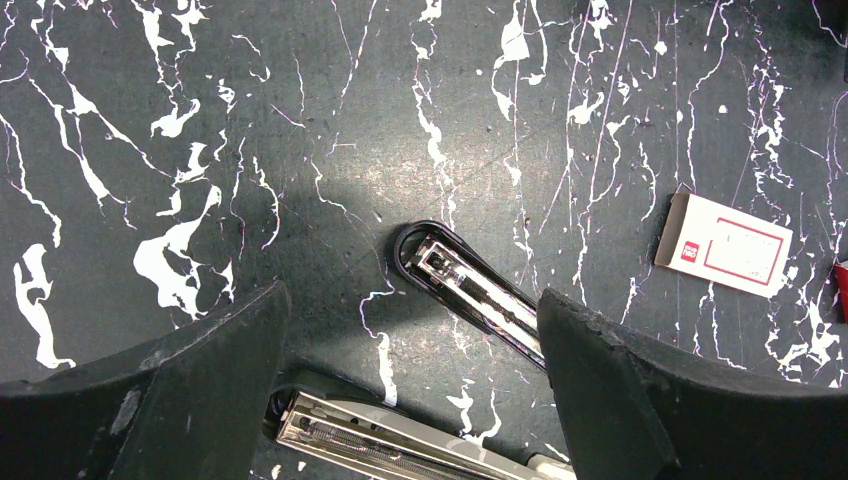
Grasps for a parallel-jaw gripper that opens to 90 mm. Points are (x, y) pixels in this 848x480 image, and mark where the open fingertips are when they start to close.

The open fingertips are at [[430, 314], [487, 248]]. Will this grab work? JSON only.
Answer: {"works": true}

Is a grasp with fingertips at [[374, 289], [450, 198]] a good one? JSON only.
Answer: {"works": true}

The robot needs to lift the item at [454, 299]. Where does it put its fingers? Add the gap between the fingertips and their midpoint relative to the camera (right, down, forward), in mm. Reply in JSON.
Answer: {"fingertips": [[435, 329], [499, 247]], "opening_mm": 49, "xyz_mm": [24, 21, 204]}

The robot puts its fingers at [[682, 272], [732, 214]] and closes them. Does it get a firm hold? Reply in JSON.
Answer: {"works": false, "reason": "too_narrow"}

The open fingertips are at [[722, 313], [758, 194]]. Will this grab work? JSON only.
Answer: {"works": true}

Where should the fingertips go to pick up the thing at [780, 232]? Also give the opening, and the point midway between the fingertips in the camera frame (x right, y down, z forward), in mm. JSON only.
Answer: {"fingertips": [[702, 300], [733, 192]], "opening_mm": 60, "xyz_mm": [163, 1, 231]}

